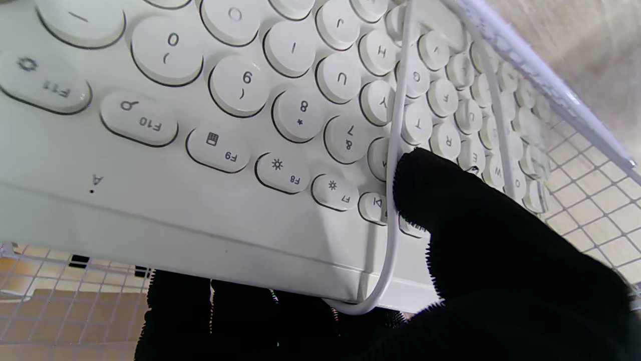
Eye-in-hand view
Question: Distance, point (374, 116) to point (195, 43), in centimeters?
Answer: about 5.9 centimeters

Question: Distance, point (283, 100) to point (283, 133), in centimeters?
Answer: about 1.0 centimeters

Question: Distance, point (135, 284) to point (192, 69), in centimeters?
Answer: about 38.7 centimeters

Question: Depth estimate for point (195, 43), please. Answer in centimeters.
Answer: about 7.2 centimeters

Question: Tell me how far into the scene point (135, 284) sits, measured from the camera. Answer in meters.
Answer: about 0.359 meters

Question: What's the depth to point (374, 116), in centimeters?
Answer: about 9.6 centimeters

